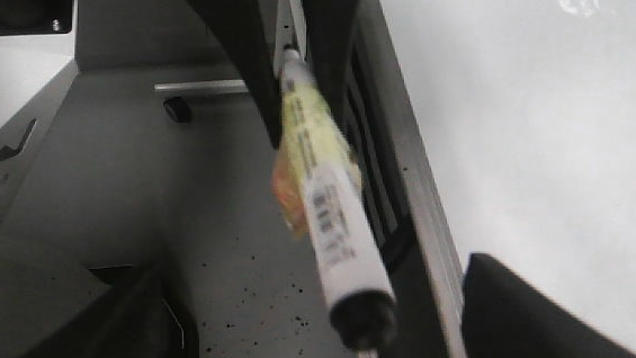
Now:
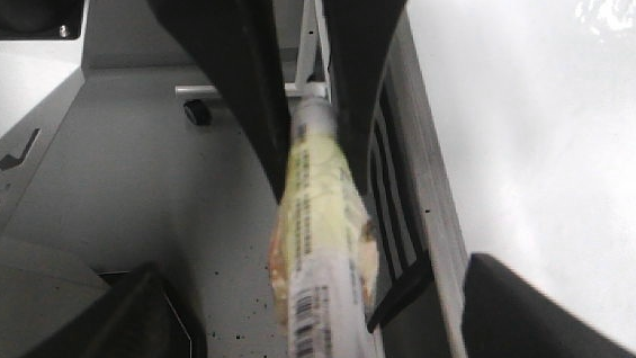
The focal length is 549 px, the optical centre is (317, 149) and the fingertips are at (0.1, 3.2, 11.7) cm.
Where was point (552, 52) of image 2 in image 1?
[506, 25]
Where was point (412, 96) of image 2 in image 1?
[386, 66]
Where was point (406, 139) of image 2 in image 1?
[383, 105]
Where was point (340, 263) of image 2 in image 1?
[340, 171]
